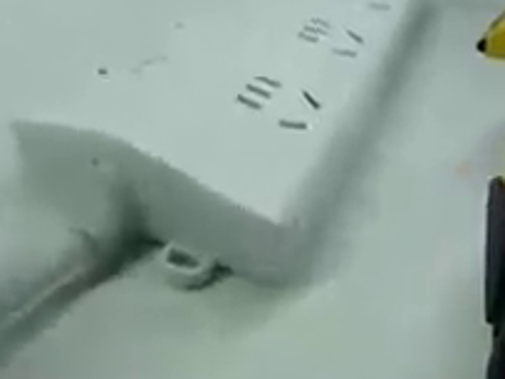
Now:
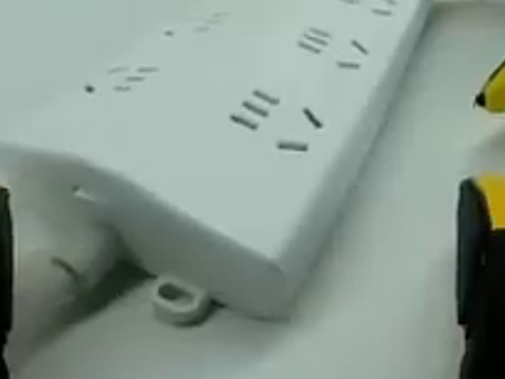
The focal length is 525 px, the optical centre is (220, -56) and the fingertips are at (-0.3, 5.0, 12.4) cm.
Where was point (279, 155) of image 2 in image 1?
[281, 132]
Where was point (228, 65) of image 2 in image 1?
[233, 52]
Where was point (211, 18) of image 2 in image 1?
[217, 10]
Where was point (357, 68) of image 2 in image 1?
[354, 55]
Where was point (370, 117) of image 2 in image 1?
[366, 99]
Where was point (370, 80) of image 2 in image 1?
[366, 66]
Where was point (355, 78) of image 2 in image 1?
[352, 64]
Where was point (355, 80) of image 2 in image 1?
[352, 66]
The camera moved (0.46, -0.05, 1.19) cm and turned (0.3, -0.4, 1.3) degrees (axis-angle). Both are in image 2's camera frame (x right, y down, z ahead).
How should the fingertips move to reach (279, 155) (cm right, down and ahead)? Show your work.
Same point in image 1: (281, 132)
Lens distortion: too large to triangulate
Depth by eye ≈ 11.1 cm
Right of the camera ≈ 1.3 cm
Down from the camera ≈ 4.7 cm
Offset = (right, down, depth) - fingertips = (1.3, 4.7, 11.1) - (-0.3, 5.0, 12.4) = (1.6, -0.3, -1.3) cm
Between the fingers? yes
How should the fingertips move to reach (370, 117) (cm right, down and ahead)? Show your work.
Same point in image 1: (366, 99)
Lens distortion: too large to triangulate
Depth by eye ≈ 13.2 cm
Right of the camera ≈ 4.0 cm
Down from the camera ≈ 4.6 cm
Offset = (right, down, depth) - fingertips = (4.0, 4.6, 13.2) - (-0.3, 5.0, 12.4) = (4.3, -0.4, 0.8) cm
Between the fingers? maybe
